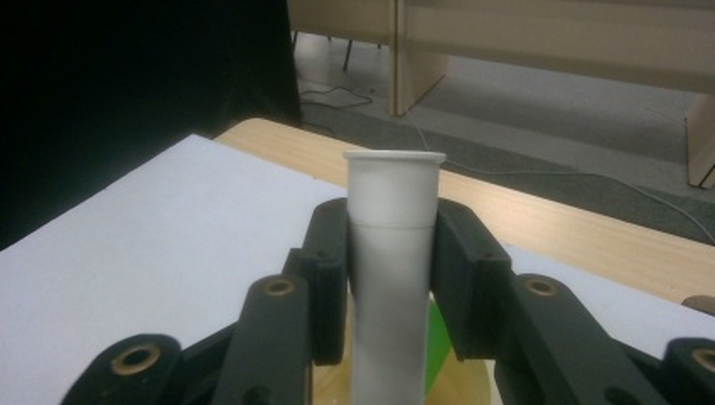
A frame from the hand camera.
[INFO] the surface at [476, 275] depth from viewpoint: 6.6 cm
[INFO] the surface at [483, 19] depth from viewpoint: 138.2 cm
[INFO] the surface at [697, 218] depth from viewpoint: 121.9 cm
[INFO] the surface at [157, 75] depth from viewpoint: 76.5 cm
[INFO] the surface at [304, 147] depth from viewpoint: 46.8 cm
